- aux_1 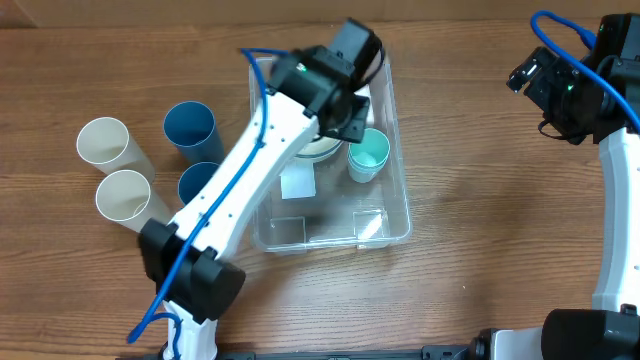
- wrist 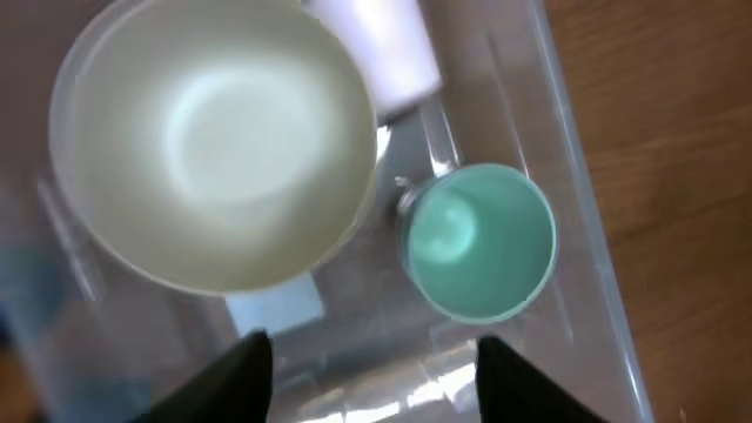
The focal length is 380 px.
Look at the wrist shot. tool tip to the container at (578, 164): 11.4 inches
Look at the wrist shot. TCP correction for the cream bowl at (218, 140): Left 4.4 inches / up 0.0 inches
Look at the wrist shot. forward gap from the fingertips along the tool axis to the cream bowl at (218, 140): 7.5 inches
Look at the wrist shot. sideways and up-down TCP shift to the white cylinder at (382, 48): Right 0.1 inches / up 2.4 inches
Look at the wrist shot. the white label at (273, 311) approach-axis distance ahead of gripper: 6.7 inches
